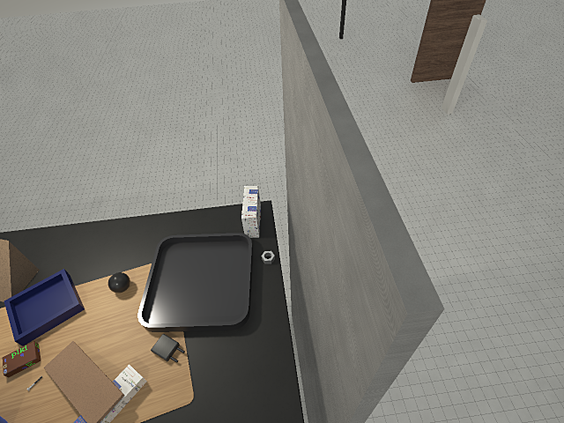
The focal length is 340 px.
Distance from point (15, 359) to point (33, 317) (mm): 84 mm
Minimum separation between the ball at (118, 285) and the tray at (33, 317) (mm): 60 mm
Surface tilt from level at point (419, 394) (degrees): 0 deg
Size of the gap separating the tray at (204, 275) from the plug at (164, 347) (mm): 8 mm
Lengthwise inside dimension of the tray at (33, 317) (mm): 102 mm
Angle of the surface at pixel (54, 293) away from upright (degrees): 90 deg
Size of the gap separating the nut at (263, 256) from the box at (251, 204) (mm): 51 mm
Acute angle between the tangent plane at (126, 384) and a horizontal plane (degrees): 0 deg
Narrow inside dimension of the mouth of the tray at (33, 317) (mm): 90 mm
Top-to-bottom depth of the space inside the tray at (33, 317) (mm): 16 mm
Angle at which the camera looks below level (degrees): 48 deg
